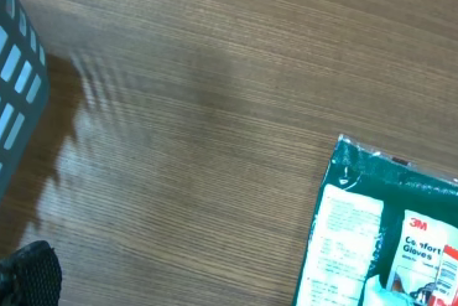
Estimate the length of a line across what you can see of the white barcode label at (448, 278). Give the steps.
Physical span ≈ 3.3 cm
Opposite edges: (443, 299), (453, 259)
Span in pixels = √((453 - 443)² + (299 - 259)²) = 41 px
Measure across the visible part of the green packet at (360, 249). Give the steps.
Physical span ≈ 11.2 cm
Opposite edges: (310, 237), (438, 269)
Span in pixels = √((438 - 310)² + (269 - 237)²) = 132 px
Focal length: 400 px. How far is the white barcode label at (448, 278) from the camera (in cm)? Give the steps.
Distance from the camera = focal length · physical span / span in pixels = 400 · 3.3 / 41 = 32.2 cm
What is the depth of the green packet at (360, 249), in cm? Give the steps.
Distance from the camera = focal length · physical span / span in pixels = 400 · 11.2 / 132 = 33.9 cm
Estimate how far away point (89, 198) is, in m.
0.325
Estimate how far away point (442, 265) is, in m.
0.336
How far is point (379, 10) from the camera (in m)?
0.416
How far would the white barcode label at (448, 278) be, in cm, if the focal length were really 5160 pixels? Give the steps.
Distance from the camera = focal length · physical span / span in pixels = 5160 · 3.3 / 41 = 415.3 cm
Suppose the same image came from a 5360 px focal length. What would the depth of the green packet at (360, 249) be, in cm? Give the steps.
Distance from the camera = focal length · physical span / span in pixels = 5360 · 11.2 / 132 = 454.8 cm
